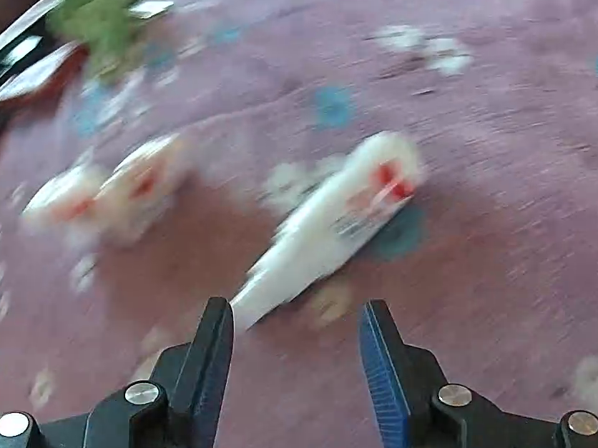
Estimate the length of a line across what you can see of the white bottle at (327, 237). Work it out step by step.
Actual size ≈ 2.9 cm
Edges: (297, 208), (348, 258)
Size in the image = √((348 - 297)² + (258 - 208)²) = 71 px
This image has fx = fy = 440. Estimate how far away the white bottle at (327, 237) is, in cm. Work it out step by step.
Distance from the camera = focal length × actual size / size in the image = 440 × 2.9 / 71 = 18.0 cm
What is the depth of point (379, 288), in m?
0.171
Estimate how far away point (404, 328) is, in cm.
15.9
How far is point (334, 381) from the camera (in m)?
0.160
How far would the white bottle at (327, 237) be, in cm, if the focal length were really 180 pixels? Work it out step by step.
Distance from the camera = focal length × actual size / size in the image = 180 × 2.9 / 71 = 7.4 cm
